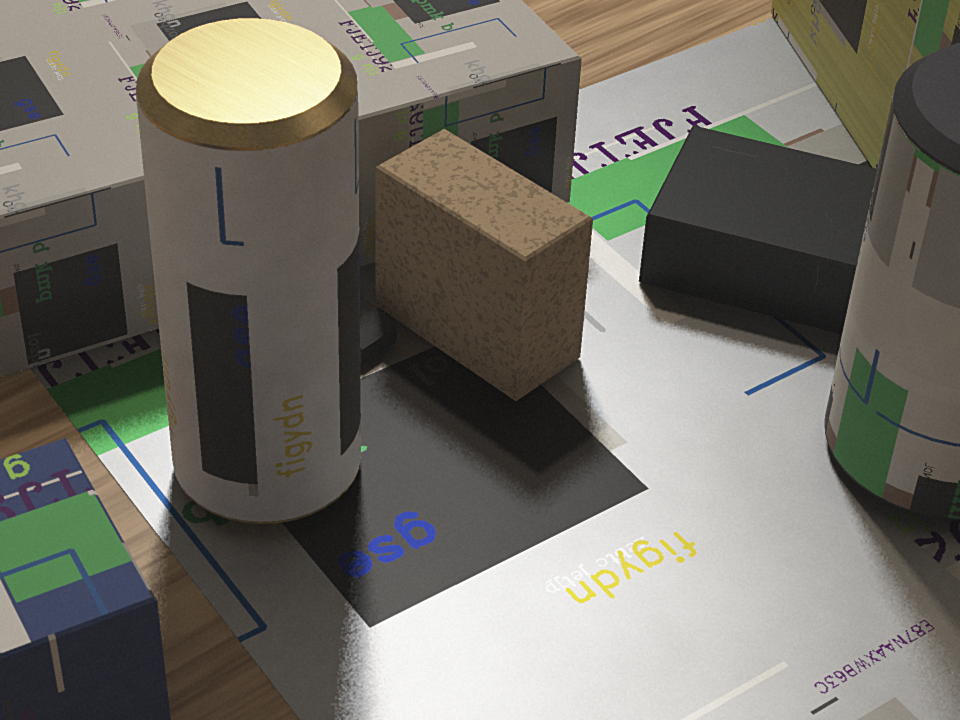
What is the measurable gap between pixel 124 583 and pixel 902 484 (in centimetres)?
22.4

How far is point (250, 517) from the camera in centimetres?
53.0

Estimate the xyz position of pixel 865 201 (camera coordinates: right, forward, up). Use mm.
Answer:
(121, 611, 50)

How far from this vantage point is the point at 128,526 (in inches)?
21.06

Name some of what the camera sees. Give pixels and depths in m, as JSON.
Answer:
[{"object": "can", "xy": [256, 264], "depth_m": 0.470}]

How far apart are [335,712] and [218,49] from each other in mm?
167

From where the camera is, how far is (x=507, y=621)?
51.4cm

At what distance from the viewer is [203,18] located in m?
0.62

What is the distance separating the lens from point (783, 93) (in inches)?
27.72

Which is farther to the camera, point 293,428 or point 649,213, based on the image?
point 649,213

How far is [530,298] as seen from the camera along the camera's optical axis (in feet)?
1.81

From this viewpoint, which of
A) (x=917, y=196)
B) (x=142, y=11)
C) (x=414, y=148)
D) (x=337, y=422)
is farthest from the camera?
(x=142, y=11)

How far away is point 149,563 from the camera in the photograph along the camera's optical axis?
1.722ft

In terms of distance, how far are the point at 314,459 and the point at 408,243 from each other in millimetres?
86

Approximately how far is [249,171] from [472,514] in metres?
0.14

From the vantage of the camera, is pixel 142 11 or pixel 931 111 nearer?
pixel 931 111

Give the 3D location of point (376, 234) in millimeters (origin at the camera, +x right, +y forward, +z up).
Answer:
(-31, 587, 38)

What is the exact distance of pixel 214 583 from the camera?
0.52 meters
